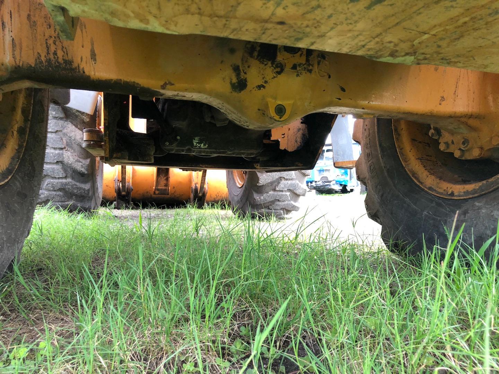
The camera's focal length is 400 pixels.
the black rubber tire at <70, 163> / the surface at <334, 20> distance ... 7 ft
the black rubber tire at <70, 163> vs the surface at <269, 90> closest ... the surface at <269, 90>
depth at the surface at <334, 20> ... 4 ft
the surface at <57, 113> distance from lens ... 9 ft
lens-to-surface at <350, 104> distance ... 5 ft
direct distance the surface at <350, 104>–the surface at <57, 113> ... 7 ft
